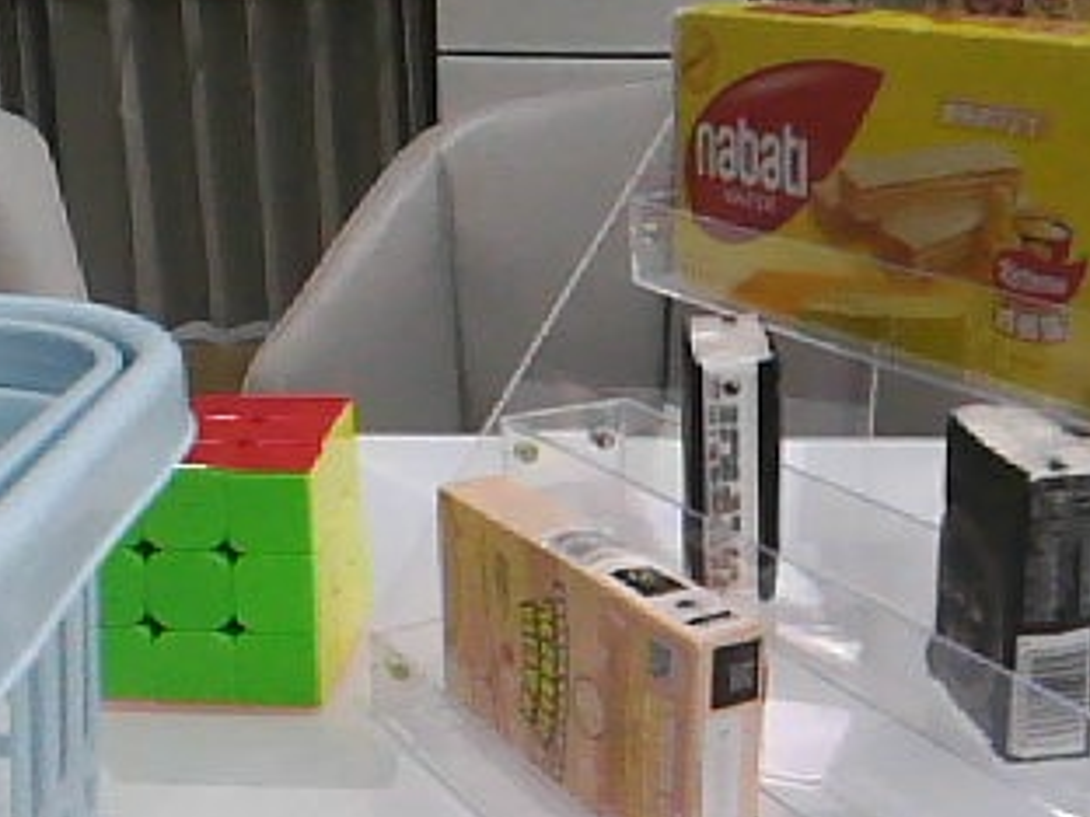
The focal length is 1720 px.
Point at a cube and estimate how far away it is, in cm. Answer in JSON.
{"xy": [239, 549], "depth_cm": 59.2}
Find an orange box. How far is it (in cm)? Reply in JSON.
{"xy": [592, 675], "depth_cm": 50.8}
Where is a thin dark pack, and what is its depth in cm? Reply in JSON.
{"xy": [728, 462], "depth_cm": 49.5}
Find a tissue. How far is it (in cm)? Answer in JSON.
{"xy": [1021, 581], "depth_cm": 40.4}
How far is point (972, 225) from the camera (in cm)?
46.3
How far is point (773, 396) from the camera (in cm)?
49.2
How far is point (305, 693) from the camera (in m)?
0.612
